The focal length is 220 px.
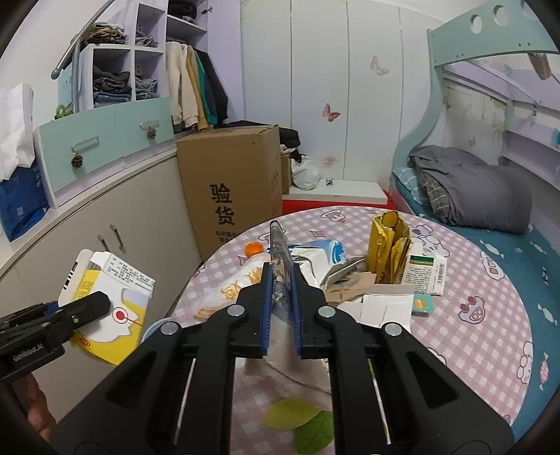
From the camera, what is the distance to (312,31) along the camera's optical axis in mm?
1074

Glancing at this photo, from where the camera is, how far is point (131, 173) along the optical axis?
0.68 meters

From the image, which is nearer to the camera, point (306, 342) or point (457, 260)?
point (306, 342)

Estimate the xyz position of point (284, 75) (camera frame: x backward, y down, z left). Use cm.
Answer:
(-127.4, -97.3, -1.9)

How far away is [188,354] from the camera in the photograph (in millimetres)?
63

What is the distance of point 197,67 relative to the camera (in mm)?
960

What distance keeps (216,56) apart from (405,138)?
148.6 centimetres

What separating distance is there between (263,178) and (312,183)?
54.4cm

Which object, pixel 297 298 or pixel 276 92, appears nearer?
pixel 297 298

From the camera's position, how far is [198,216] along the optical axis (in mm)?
1076

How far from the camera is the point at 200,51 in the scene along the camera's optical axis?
1018mm

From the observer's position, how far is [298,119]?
1417 mm

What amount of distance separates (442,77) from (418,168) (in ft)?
2.55

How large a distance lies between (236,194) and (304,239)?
2.146ft

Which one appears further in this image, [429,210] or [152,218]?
[429,210]

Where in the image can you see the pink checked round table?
[473, 336]

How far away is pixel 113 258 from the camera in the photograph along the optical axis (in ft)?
0.48

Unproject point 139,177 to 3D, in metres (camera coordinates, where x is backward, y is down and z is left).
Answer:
(-0.729, -0.154, 0.578)

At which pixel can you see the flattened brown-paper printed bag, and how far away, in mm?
[280,277], 117 mm
